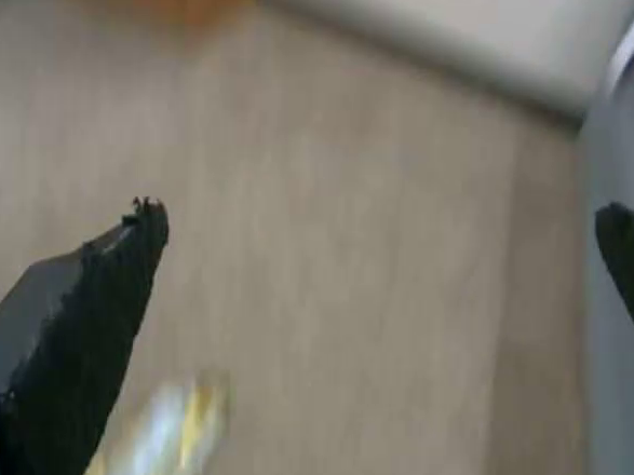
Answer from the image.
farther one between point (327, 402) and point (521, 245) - Point (521, 245).
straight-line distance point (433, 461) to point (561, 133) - 82.9 centimeters.
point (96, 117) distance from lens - 89.2 centimeters.
